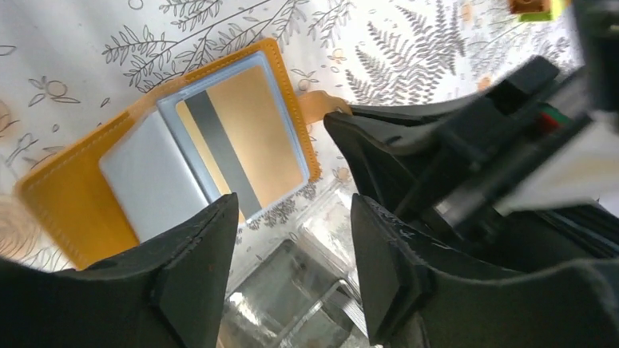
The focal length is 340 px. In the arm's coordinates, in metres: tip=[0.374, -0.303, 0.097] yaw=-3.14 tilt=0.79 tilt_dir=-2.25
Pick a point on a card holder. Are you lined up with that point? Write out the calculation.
Card holder: at (65, 192)
Going straight down, the gripper lands at: (234, 163)
Offset right in the picture ~ -0.086 m
Offset up in the picture ~ -0.003 m
Picture right, in the arm's axes = (cos(yaw), sin(yaw)) = (cos(-3.14), sin(-3.14)) = (-1.000, -0.002)
Picture up, in the arm's axes = (-sin(yaw), cos(yaw)) = (0.002, -1.000)
Move = offset right * picture right + offset up * picture up = -0.086 * (-1.000, -0.002) + (-0.003) * (0.002, -1.000) = (0.086, 0.003) m
Target = tip + move = (0.374, -0.303) + (0.086, 0.003) = (0.460, -0.300) m
Length of the move = sqrt(0.086**2 + 0.003**2) = 0.086 m
Lined up (within 0.02 m)? 0.086 >= 0.02, so no
